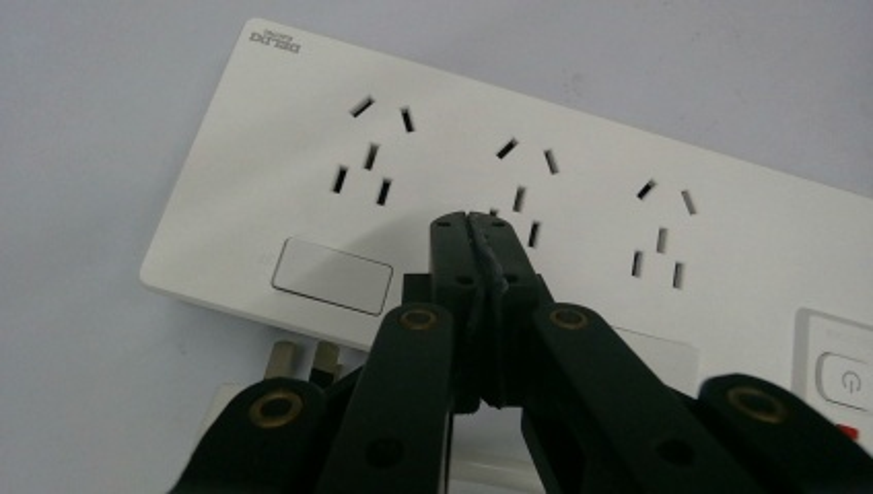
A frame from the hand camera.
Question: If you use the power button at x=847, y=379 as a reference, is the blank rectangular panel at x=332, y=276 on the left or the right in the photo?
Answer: left

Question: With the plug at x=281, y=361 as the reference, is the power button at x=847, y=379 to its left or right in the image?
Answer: right

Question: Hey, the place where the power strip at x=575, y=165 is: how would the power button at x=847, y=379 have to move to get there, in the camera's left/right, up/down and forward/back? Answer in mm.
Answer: left 74 mm, then up 62 mm, then forward 9 mm

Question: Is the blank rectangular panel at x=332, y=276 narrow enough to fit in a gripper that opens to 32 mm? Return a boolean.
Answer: true

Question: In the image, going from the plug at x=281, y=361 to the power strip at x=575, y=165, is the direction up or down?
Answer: up

